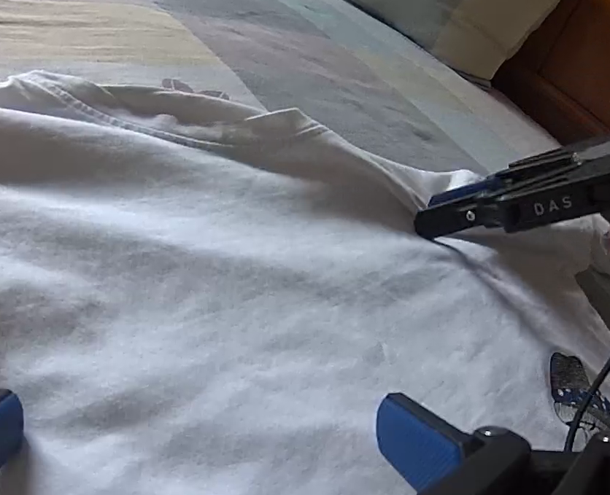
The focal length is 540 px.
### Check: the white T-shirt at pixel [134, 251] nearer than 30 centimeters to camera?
yes

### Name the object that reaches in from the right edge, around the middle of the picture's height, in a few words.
a black gripper marked "DAS"

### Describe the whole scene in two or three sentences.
A white shirt is spread out over a bed with a patchwork-patterned cover in muted colors. A black gripper arm marked "DAS" reaches in from the right and touches the shirt, while blue-tipped gripper jaws show along the bottom and left edges. A pillow and some brown wood are visible in the top right corner.

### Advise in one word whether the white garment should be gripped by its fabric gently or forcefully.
Gently

